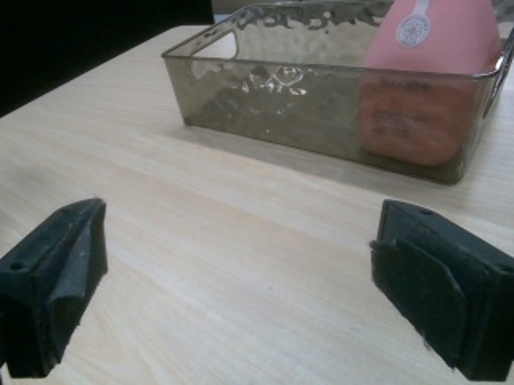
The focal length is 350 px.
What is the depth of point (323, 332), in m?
0.178
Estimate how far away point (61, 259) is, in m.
0.073
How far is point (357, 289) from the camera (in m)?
0.192
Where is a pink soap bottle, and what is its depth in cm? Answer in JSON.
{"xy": [437, 34], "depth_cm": 19.3}
